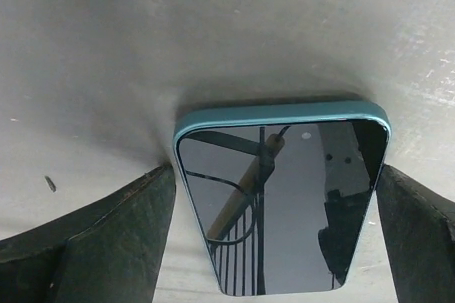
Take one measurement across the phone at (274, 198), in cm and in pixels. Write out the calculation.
True span ≈ 7.0 cm
Edges: (191, 203), (371, 194)
Span in pixels = √((371 - 191)² + (203 - 194)²) = 180 px
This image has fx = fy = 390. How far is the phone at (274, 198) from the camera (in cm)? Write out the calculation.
Depth = focal length · true span / span in pixels = 390 · 7.0 / 180 = 15.2 cm
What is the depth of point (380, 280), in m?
0.24
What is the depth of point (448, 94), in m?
0.13
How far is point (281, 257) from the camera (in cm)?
18.8
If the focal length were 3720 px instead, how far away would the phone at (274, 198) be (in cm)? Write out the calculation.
Depth = focal length · true span / span in pixels = 3720 · 7.0 / 180 = 144.7 cm
